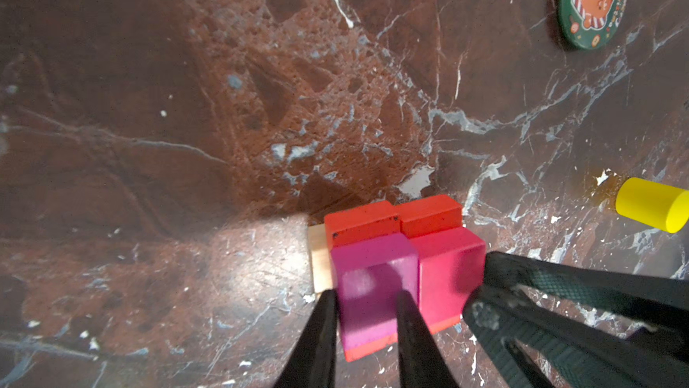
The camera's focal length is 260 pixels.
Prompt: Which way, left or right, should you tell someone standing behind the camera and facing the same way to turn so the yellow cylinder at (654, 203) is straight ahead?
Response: right

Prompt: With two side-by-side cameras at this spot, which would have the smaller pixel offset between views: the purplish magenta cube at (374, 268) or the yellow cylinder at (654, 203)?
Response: the yellow cylinder

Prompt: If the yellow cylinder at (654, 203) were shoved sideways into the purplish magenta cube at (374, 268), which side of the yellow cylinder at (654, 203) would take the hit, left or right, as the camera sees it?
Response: left

